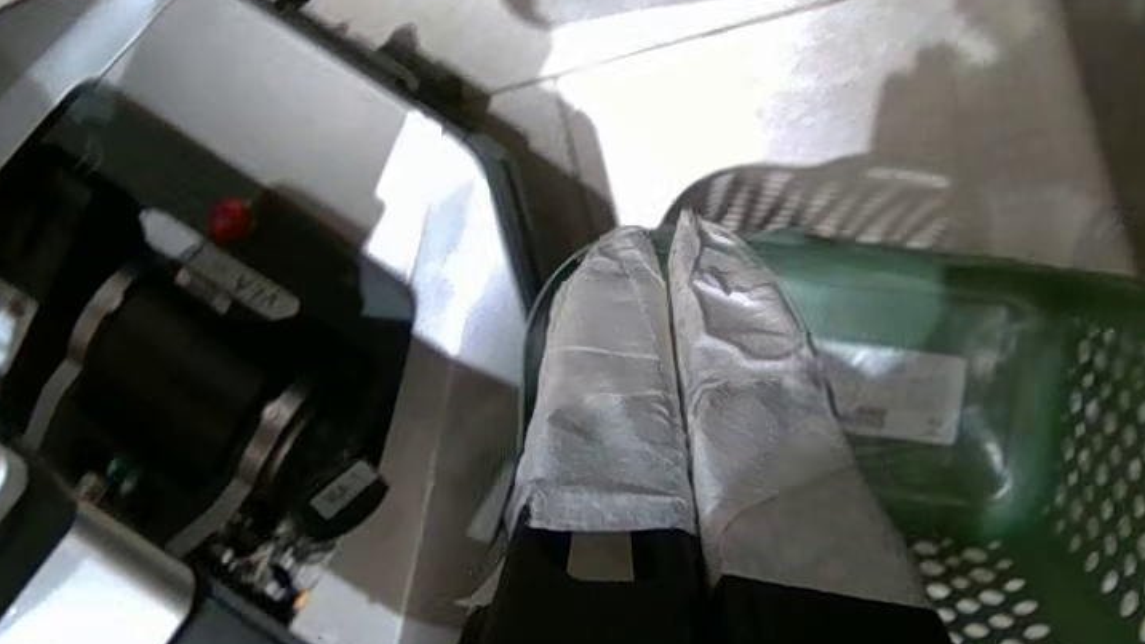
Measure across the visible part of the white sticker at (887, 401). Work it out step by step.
True span ≈ 7.1 cm
Edges: (883, 436), (894, 349)
Span in the image = √((894 − 883)² + (436 − 349)²) = 88 px
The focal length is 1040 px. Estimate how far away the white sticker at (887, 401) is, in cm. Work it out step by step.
Depth = focal length × true span / span in the image = 1040 × 7.1 / 88 = 83.9 cm
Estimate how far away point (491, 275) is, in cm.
61.4
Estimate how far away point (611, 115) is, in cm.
83.2
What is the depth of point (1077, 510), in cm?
72.1
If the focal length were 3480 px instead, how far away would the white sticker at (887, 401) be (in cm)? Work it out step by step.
Depth = focal length × true span / span in the image = 3480 × 7.1 / 88 = 280.8 cm
